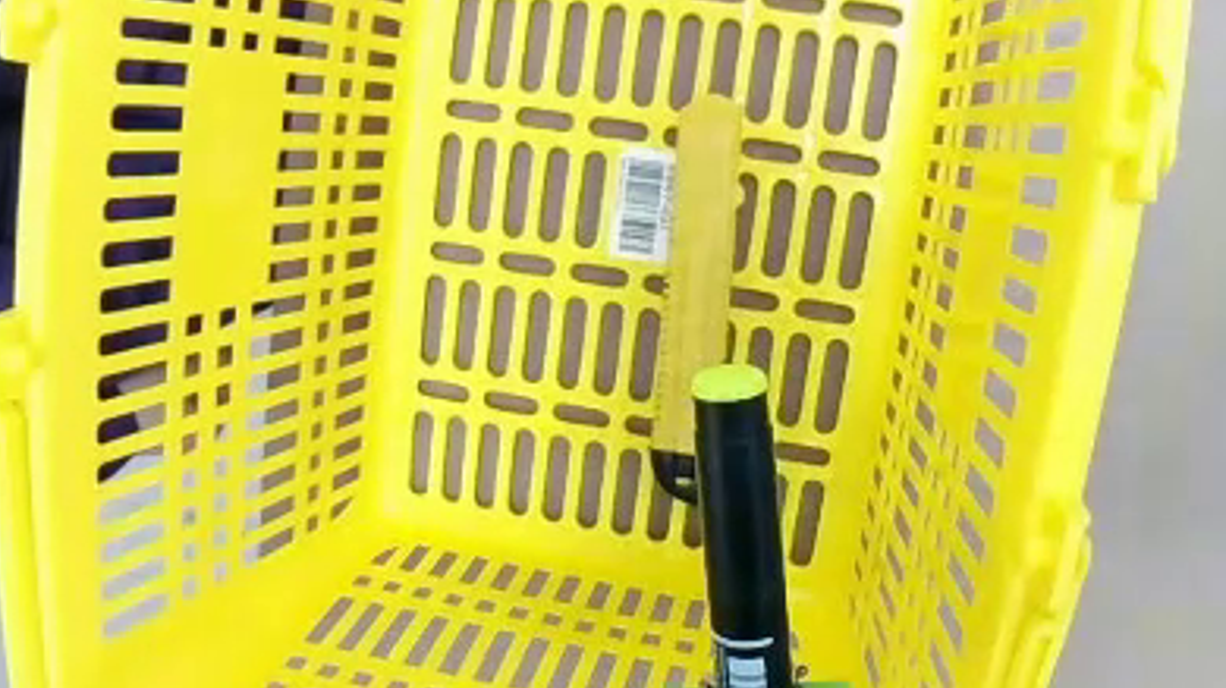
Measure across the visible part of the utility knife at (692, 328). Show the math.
Physical size ≈ 14.4 cm
Opposite edges: (682, 500), (707, 96)
Size in pixels = sqrt((707 - 682)^2 + (500 - 96)^2) = 405 px
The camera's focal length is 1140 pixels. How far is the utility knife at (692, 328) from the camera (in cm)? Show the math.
Distance from the camera = focal length * physical size / size in pixels = 1140 * 14.4 / 405 = 40.5 cm
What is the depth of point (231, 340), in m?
0.329
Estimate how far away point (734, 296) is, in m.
0.409
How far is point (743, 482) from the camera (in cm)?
12.7
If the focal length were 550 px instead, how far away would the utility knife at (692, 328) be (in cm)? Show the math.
Distance from the camera = focal length * physical size / size in pixels = 550 * 14.4 / 405 = 19.6 cm
